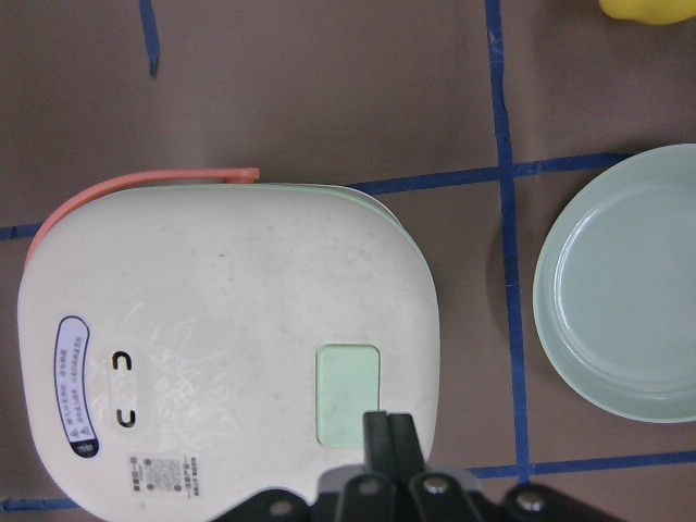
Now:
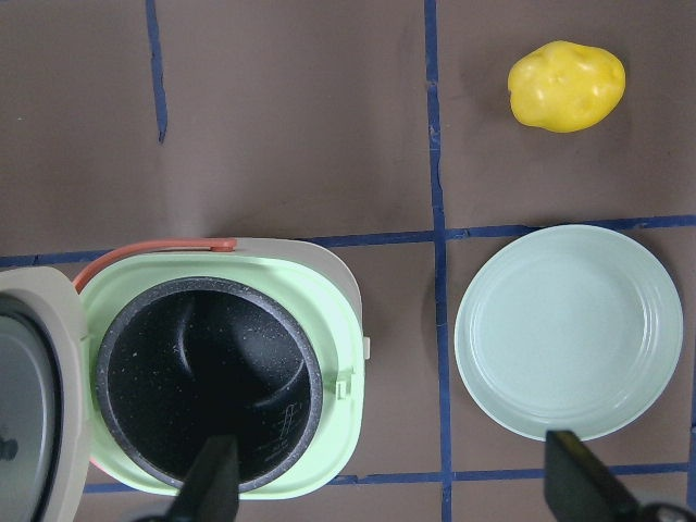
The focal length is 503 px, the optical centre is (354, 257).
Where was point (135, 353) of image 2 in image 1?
moved
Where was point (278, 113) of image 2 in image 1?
[296, 28]
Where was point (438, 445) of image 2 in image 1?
[513, 432]
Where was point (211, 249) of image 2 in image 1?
[225, 180]
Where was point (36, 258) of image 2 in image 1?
[14, 230]
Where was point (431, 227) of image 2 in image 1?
[495, 163]
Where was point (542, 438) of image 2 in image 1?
[642, 418]
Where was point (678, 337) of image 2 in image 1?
out of view
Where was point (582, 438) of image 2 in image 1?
[690, 417]
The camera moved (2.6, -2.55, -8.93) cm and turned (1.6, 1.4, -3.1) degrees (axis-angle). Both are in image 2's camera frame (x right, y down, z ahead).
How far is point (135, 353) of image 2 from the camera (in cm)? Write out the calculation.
In image 1: it moved, so can't triangulate
Depth ≈ 31.7 cm
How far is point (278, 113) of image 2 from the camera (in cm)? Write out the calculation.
In image 1: (296, 28)
Lens distortion: small
Without the rotation = (296, 28) rotated by (-1.6, -1.4, 3.1) degrees = (296, 41)
Shift in y = 41 - 113 = -72 px
Pixels from centre = 41 - 257 = -216 px
Depth = (focal length · move down - pixels from centre · move ahead) / shift = (503 · (-2.55) - (-216) · (-8.93)) / (-72) = (-1282.65 - 1928.88) / (-72) = -3211.53 / (-72) = 44.6 cm
